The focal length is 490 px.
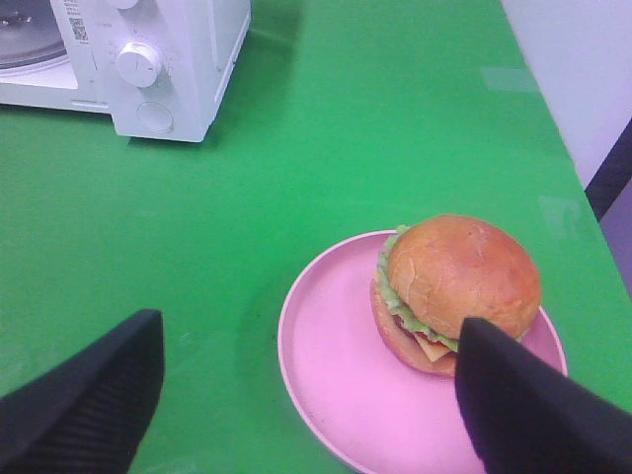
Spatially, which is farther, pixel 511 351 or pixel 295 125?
pixel 295 125

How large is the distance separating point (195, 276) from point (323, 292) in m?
0.112

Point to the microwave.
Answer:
[148, 60]

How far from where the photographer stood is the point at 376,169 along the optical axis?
52.4 cm

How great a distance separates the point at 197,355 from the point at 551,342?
268mm

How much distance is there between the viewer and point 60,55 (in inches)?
21.36

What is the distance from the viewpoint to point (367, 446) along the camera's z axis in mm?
336

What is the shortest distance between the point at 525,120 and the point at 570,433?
22.40 inches

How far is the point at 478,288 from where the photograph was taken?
0.308 meters

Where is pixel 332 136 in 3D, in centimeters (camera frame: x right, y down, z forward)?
(1.7, -9.3, 55.5)

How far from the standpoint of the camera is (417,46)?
2.262ft

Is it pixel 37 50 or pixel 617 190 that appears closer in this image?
pixel 37 50

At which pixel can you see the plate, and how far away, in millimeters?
(326, 364), 373 millimeters

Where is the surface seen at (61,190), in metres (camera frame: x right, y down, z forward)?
(-0.247, -0.028, 0.483)

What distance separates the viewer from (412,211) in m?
0.487

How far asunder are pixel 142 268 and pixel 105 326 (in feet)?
0.192

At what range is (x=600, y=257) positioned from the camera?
0.461m

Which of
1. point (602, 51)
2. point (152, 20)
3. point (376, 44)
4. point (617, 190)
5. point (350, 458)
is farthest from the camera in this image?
point (617, 190)

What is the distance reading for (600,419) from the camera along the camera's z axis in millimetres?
81
